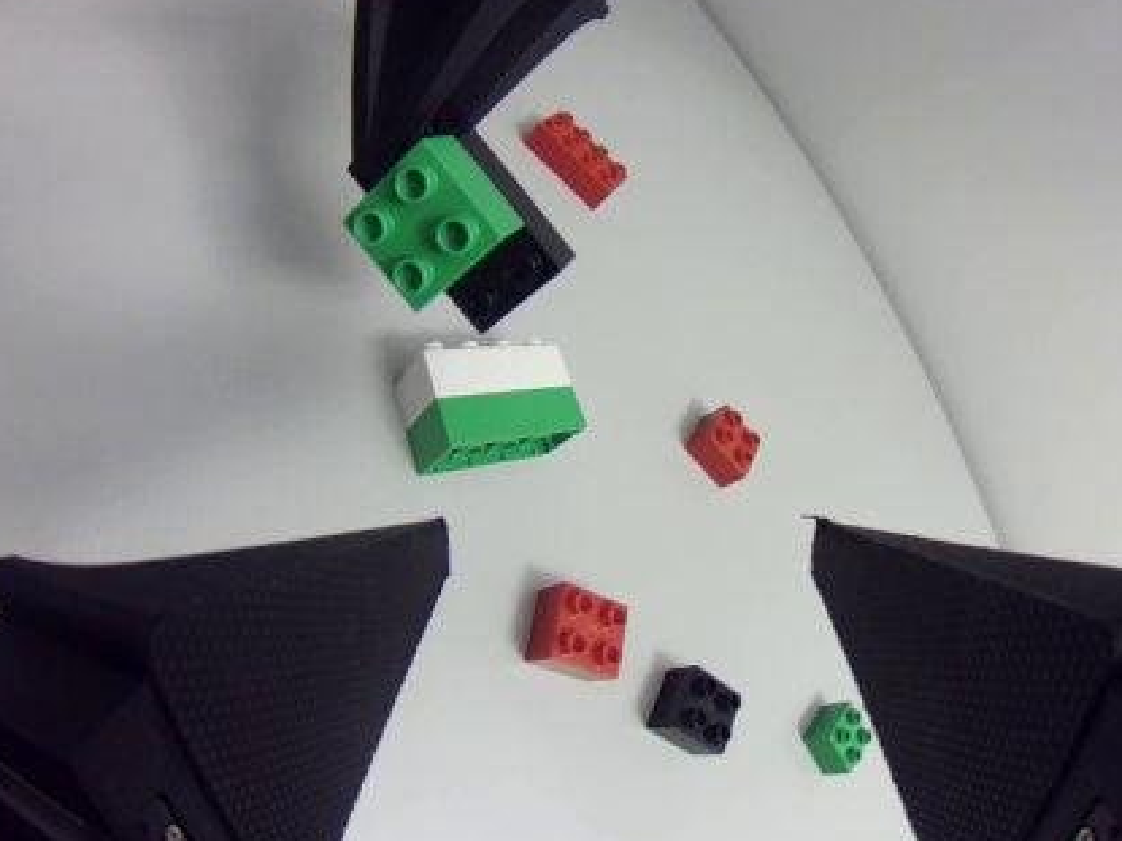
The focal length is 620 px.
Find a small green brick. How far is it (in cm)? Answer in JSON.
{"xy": [479, 431], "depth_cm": 21.3}
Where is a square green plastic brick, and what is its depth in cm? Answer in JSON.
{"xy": [431, 217], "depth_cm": 13.6}
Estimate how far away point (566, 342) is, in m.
0.308
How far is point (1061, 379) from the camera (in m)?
0.574
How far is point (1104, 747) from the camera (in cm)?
3.8
